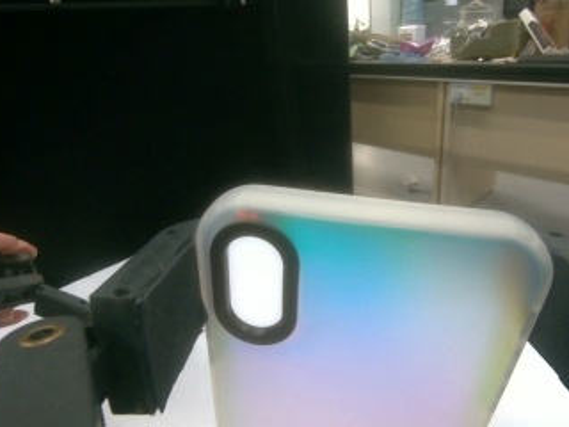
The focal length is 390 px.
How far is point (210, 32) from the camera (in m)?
1.299
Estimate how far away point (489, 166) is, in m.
1.626
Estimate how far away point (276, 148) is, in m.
1.603
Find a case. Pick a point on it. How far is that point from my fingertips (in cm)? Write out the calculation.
Where the fingertips would meet: at (352, 243), depth ≈ 11.2 cm
Case: at (390, 321), depth ≈ 8.0 cm
Forward = object depth − fingertip depth = 8.0 − 11.2 = -3.2 cm
Right of the fingertips ≈ 0.5 cm
Down from the fingertips ≈ 1.4 cm
Straight-line distance = √(forward² + right² + down²) = √((-3.2)² + 0.5² + 1.4²) = 3.5 cm
